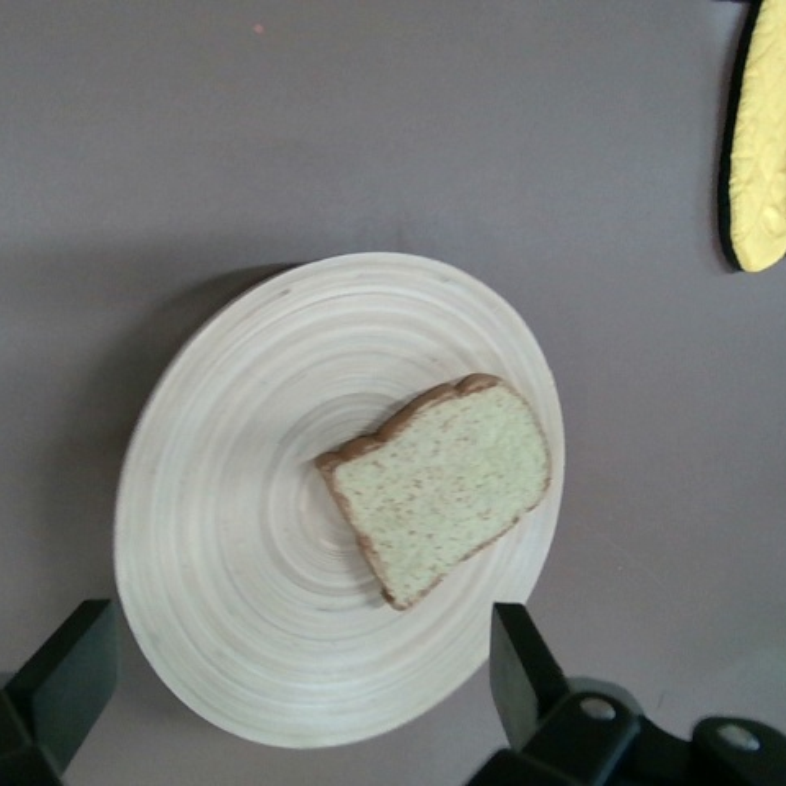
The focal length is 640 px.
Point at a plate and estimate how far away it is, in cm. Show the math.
Pixel: (257, 613)
Edges: (195, 711), (480, 283)
Span in pixels = √((480 - 195)² + (711 - 283)²) = 514 px
True span ≈ 29.6 cm
Distance from the camera = focal length × true span / span in pixels = 640 × 29.6 / 514 = 36.9 cm
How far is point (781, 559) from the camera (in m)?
0.696
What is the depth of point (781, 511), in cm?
68.1
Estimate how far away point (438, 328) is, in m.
0.395
